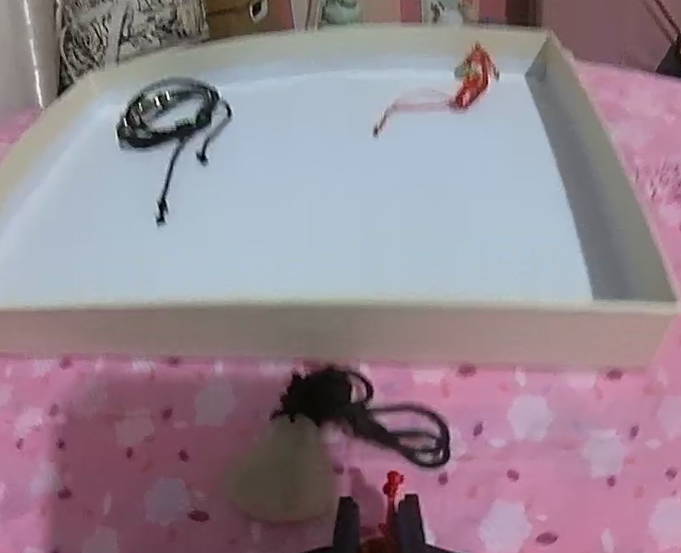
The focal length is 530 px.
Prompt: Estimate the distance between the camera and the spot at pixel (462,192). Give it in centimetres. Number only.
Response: 23.7

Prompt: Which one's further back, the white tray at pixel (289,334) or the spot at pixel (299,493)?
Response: white tray at pixel (289,334)

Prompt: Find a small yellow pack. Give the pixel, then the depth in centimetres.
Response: not in this picture

